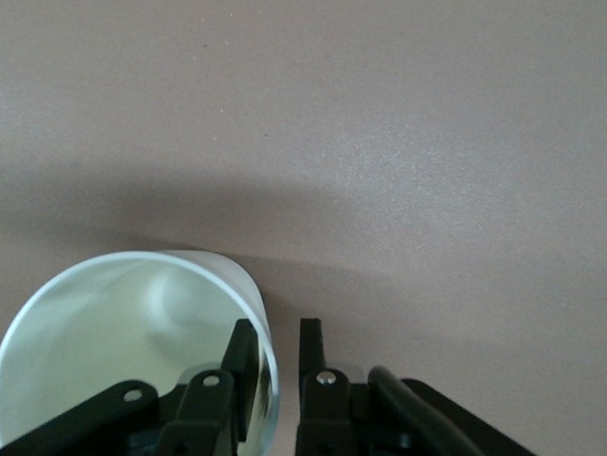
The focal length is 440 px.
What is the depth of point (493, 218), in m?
0.197
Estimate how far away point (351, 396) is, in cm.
10.8
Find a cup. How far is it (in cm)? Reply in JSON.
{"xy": [144, 316], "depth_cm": 19.2}
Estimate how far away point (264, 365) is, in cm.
13.9
